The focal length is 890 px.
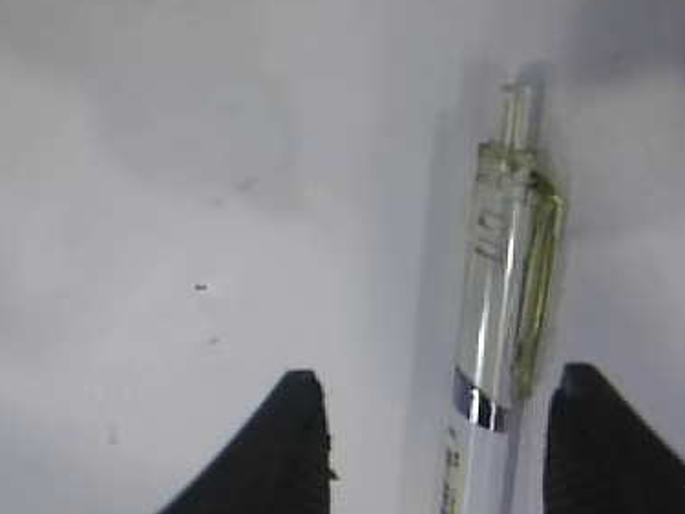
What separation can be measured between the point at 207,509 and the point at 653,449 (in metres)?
0.04

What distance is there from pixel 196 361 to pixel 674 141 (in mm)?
102

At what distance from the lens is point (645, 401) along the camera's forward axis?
0.553 feet

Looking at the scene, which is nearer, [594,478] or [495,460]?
[594,478]

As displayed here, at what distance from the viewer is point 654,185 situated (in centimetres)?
15.6

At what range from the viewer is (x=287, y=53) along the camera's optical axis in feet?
0.54

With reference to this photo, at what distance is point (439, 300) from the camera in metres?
0.17

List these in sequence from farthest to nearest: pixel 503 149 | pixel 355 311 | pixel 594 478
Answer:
pixel 355 311, pixel 503 149, pixel 594 478

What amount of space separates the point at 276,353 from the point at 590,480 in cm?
9.7

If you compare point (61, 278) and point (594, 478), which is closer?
point (594, 478)

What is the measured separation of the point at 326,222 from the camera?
0.562 feet

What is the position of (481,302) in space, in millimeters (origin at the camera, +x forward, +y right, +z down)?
(160, 25, 8)

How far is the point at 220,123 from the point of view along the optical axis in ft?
0.56

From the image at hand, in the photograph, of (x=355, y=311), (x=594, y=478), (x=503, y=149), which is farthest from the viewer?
(x=355, y=311)

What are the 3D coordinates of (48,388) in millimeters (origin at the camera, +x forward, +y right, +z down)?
(195, -60, 27)

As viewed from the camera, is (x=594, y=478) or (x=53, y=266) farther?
(x=53, y=266)

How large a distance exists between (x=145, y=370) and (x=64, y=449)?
0.087 ft

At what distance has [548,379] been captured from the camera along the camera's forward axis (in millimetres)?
171

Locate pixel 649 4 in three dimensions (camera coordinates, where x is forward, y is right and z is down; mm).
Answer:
(147, 52, -43)

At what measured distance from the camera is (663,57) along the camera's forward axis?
0.490ft

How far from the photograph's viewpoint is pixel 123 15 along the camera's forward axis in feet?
0.55

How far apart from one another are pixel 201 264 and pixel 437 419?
0.182ft

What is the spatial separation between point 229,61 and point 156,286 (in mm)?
47
